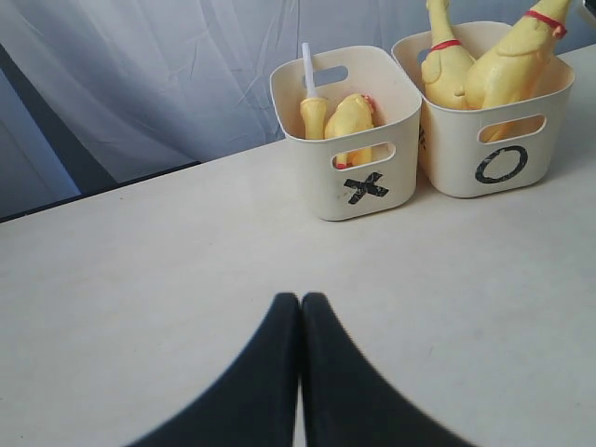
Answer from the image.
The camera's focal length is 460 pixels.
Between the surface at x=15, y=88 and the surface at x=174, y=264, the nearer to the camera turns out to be the surface at x=174, y=264.
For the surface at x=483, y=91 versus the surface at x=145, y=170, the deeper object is the surface at x=145, y=170.
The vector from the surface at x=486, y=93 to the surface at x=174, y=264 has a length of 47.1 centimeters.
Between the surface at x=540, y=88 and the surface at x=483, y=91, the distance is 7.7 centimeters.
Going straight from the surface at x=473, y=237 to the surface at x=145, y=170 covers 81.0 centimeters.
